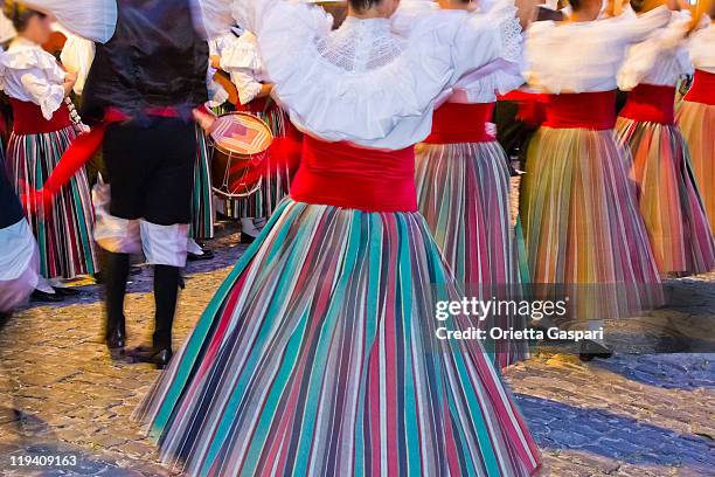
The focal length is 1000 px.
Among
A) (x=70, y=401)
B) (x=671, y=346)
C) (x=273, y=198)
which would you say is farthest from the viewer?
(x=273, y=198)

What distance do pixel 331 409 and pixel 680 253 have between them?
312cm

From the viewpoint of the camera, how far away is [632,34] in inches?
172

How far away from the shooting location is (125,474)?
3.42 meters

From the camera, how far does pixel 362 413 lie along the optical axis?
8.98 ft

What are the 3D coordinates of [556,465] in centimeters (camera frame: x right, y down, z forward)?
(72, 82, 359)

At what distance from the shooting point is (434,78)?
2896 mm

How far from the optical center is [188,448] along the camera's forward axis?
9.52 feet

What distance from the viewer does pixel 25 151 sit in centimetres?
555

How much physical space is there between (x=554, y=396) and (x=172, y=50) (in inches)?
86.3

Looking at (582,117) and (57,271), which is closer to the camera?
(582,117)

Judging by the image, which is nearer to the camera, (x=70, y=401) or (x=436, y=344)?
(x=436, y=344)

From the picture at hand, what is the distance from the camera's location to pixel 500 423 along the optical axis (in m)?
2.97

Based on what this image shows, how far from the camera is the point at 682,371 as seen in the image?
15.4ft

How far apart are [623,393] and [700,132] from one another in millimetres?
2254

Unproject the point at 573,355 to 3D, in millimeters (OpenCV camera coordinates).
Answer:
(1049, 571, 4844)

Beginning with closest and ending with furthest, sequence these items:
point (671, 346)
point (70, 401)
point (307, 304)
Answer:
point (307, 304) < point (70, 401) < point (671, 346)

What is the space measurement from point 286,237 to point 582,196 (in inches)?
84.9

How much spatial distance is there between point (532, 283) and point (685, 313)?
129 cm

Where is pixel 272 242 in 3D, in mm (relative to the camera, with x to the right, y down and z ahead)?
(-258, 12, 3029)

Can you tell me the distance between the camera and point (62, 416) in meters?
3.91

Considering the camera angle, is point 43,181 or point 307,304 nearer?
point 307,304

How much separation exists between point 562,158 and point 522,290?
0.74 m
